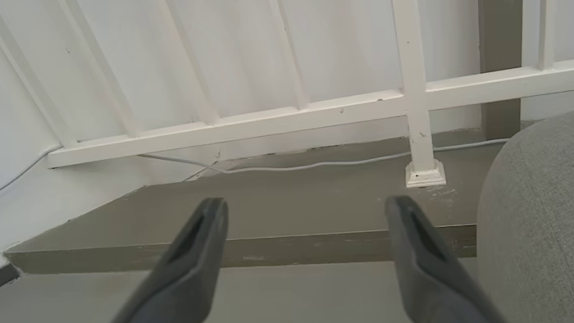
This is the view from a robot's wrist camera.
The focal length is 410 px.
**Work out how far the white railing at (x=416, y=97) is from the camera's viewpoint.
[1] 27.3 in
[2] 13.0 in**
[1] 27.3 in

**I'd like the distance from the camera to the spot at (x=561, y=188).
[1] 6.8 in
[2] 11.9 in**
[2] 11.9 in

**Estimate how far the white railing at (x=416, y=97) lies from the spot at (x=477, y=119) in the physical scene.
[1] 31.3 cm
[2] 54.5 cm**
[1] 31.3 cm

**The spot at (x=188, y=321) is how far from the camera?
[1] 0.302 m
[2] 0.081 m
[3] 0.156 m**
[2] 0.081 m

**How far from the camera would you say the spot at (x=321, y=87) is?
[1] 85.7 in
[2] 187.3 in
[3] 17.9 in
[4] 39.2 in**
[4] 39.2 in

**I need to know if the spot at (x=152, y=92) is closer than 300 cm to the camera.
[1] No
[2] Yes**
[2] Yes

